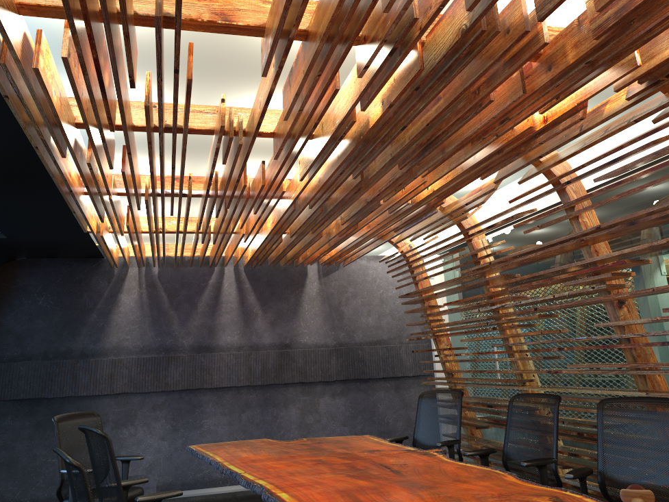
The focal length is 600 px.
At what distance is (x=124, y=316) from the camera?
8.36 metres

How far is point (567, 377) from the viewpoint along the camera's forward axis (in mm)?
6700

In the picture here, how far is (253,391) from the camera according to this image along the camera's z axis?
8.64m

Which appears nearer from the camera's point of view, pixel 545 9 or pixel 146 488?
pixel 545 9

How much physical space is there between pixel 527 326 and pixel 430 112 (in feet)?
9.01

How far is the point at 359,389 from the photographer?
355 inches

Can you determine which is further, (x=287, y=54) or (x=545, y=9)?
(x=287, y=54)

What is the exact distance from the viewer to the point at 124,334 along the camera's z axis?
8324 mm

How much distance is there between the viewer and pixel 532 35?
277 cm

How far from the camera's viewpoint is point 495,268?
5652mm

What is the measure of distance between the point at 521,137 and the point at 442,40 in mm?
1447

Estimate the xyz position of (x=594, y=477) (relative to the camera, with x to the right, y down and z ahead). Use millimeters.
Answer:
(2098, 1809, 5155)

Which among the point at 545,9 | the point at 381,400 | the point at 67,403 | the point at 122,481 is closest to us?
the point at 545,9

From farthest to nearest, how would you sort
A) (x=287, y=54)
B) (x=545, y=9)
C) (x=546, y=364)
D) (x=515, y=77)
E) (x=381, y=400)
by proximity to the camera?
(x=381, y=400) → (x=546, y=364) → (x=515, y=77) → (x=287, y=54) → (x=545, y=9)

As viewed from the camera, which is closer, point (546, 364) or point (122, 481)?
point (122, 481)

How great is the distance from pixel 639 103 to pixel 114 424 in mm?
7168

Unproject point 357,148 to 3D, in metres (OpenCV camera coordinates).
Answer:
(0.16, -0.71, 4.13)

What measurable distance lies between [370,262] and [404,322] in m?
1.04

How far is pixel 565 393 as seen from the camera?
6.74m

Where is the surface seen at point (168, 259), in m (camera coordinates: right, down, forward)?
(-2.36, 0.11, 8.64)

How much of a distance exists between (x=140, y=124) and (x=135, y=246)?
3.65 metres

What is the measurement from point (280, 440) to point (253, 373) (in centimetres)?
95

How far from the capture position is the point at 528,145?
424cm
